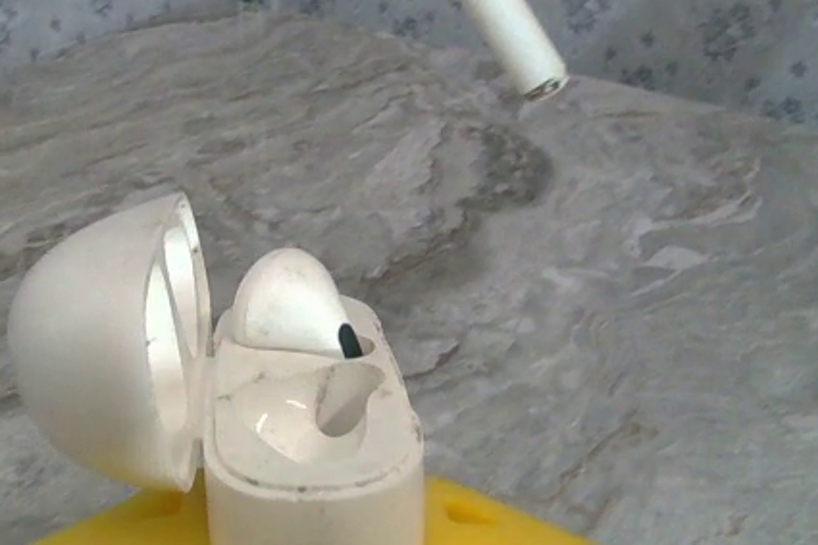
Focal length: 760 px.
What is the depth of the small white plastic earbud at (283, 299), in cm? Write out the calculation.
Actual size ≈ 1.3 cm
Edge pixels: (237, 294), (344, 306)
Size in the image = √((344 - 237)² + (306 - 294)²) = 108 px
Depth = focal length × actual size / size in the image = 760 × 1.3 / 108 = 9.1 cm
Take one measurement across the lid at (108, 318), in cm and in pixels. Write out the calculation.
Actual size ≈ 2.7 cm
Edge pixels: (108, 218), (108, 476)
Size in the image = 476 - 218 = 258 px
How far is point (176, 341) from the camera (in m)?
0.074
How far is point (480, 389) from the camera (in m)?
0.317
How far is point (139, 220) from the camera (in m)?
0.083
